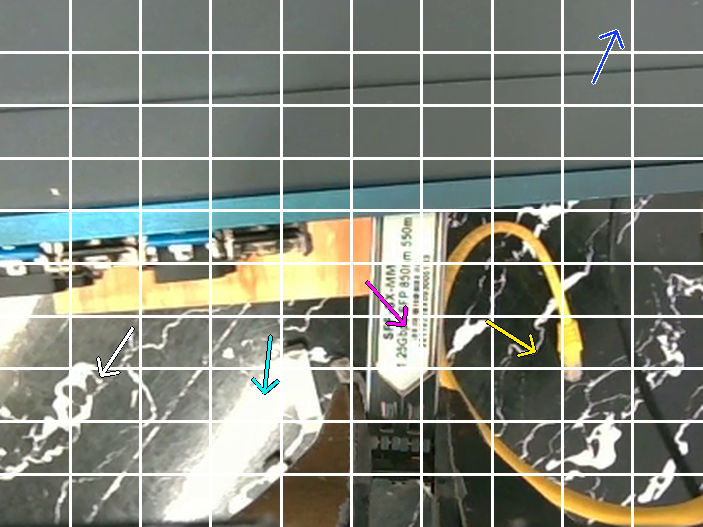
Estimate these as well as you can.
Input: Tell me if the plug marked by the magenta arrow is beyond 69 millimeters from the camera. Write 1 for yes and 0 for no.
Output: 1
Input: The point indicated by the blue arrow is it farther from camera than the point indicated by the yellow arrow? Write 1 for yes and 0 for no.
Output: 0
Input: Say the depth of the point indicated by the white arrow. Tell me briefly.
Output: The camera is 430 millimeters from the point indicated by the white arrow.
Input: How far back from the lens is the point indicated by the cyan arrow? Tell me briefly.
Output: 434 millimeters from the camera.
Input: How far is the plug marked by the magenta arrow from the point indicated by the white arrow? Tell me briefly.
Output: I'd say 353 millimeters.
